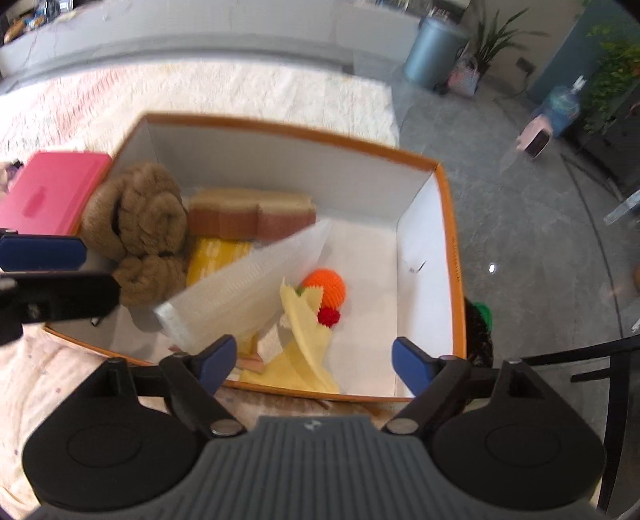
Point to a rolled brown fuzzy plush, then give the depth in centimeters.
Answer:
(140,228), 21.4 centimeters

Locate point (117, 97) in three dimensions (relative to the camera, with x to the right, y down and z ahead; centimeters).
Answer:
(-35.2, -30.6, 37.5)

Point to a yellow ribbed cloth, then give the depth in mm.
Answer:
(218, 256), 276 mm

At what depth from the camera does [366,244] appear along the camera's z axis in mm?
339

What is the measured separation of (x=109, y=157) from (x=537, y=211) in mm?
1484

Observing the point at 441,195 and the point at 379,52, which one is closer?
the point at 441,195

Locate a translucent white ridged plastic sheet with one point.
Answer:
[236,296]

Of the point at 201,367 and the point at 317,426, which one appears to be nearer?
the point at 317,426

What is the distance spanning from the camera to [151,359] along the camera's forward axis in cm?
24.7

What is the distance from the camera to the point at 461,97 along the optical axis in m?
1.355

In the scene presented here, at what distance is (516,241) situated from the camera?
3.169 feet

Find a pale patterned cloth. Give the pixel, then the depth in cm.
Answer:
(240, 92), 41.4 cm

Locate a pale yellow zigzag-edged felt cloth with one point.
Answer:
[304, 332]

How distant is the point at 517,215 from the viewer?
1.031 metres

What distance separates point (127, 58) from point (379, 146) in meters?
1.706

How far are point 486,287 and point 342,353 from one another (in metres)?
0.770

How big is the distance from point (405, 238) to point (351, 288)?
0.273 ft

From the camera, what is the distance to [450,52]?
1067 mm

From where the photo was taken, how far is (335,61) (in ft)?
4.120

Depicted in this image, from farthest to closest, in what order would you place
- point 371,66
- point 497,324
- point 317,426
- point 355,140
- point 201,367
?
point 371,66 → point 497,324 → point 355,140 → point 201,367 → point 317,426

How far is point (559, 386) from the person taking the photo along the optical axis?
29.19 inches

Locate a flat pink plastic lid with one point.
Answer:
[48, 192]

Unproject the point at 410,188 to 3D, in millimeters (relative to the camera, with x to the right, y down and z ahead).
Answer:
(97, -86, 294)
